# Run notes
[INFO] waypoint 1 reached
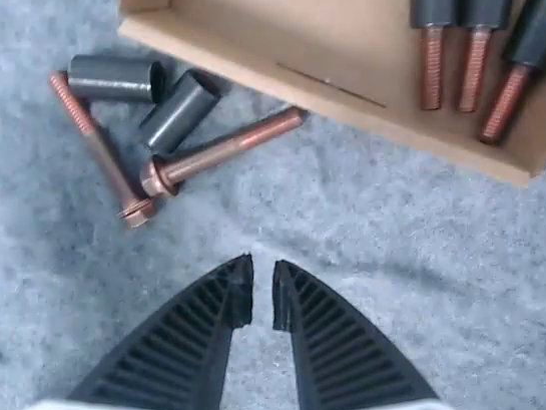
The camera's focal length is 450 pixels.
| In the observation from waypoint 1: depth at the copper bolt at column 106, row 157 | 8 in. |
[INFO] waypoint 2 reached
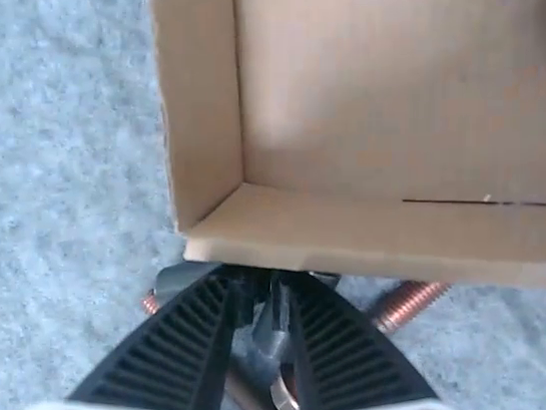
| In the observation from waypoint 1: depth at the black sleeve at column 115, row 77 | 8 in. |
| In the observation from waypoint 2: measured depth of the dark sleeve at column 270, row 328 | 5 in. |
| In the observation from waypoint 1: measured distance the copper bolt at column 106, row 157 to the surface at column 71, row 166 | 1 in. |
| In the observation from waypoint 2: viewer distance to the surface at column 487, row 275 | 4 in. |
